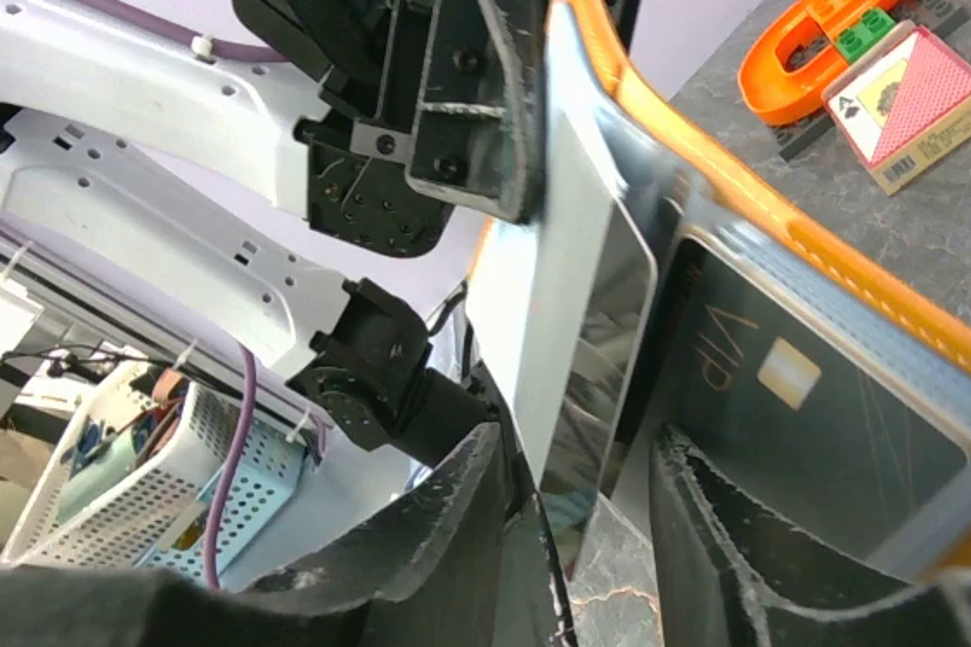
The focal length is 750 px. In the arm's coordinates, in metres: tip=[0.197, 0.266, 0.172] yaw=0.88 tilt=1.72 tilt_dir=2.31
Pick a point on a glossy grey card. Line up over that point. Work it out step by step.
Glossy grey card: pixel (596, 333)
Where the gripper would land: (576, 435)
Gap right in the image ≈ 0.021 m
Gap up in the image ≈ -0.001 m
Image right, in the arm's axes = (cos(yaw), sin(yaw)) = (cos(0.88), sin(0.88)) = (0.637, 0.771)
Image up, in the arm's axes = (-sin(yaw), cos(yaw)) = (-0.771, 0.637)
Move = gap right * image right + gap up * image up = 0.021 * (0.637, 0.771) + (-0.001) * (-0.771, 0.637) = (0.014, 0.016) m
Goal = tip + move = (0.197, 0.266) + (0.014, 0.016) = (0.211, 0.282) m
Length of the move = sqrt(0.014^2 + 0.016^2) = 0.021 m
Already lined up (within 0.02 m)? 0.021 >= 0.02, so no
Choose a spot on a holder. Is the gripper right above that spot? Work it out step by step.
Holder: pixel (893, 333)
Where the gripper would land: (576, 435)
Gap right in the image ≈ 0.063 m
Gap up in the image ≈ -0.022 m (measured parallel to the ground, though from here the point appears above the landing spot)
Image right, in the arm's axes = (cos(yaw), sin(yaw)) = (cos(0.88), sin(0.88)) = (0.637, 0.771)
Image up, in the arm's axes = (-sin(yaw), cos(yaw)) = (-0.771, 0.637)
Move = gap right * image right + gap up * image up = 0.063 * (0.637, 0.771) + (-0.022) * (-0.771, 0.637) = (0.057, 0.035) m
Goal = tip + move = (0.197, 0.266) + (0.057, 0.035) = (0.254, 0.301) m
Length of the move = sqrt(0.057^2 + 0.035^2) = 0.067 m
Lined up (within 0.02 m)? 0.067 >= 0.02, so no
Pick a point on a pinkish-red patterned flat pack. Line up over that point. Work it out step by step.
Pinkish-red patterned flat pack: pixel (911, 99)
Where the gripper would land: (576, 435)
Gap right in the image ≈ 0.101 m
Gap up in the image ≈ 0.275 m
Image right, in the arm's axes = (cos(yaw), sin(yaw)) = (cos(0.88), sin(0.88)) = (0.637, 0.771)
Image up, in the arm's axes = (-sin(yaw), cos(yaw)) = (-0.771, 0.637)
Move = gap right * image right + gap up * image up = 0.101 * (0.637, 0.771) + 0.275 * (-0.771, 0.637) = (-0.148, 0.253) m
Goal = tip + move = (0.197, 0.266) + (-0.148, 0.253) = (0.049, 0.519) m
Length of the move = sqrt((-0.148)^2 + 0.253^2) = 0.293 m
Already lined up (within 0.02 m)? 0.293 >= 0.02, so no
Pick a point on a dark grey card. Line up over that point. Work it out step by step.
Dark grey card: pixel (824, 435)
Where the gripper would land: (576, 435)
Gap right in the image ≈ 0.045 m
Gap up in the image ≈ -0.023 m
Image right, in the arm's axes = (cos(yaw), sin(yaw)) = (cos(0.88), sin(0.88)) = (0.637, 0.771)
Image up, in the arm's axes = (-sin(yaw), cos(yaw)) = (-0.771, 0.637)
Move = gap right * image right + gap up * image up = 0.045 * (0.637, 0.771) + (-0.023) * (-0.771, 0.637) = (0.046, 0.020) m
Goal = tip + move = (0.197, 0.266) + (0.046, 0.020) = (0.243, 0.286) m
Length of the move = sqrt(0.046^2 + 0.020^2) = 0.050 m
Already lined up (within 0.02 m)? 0.050 >= 0.02, so no
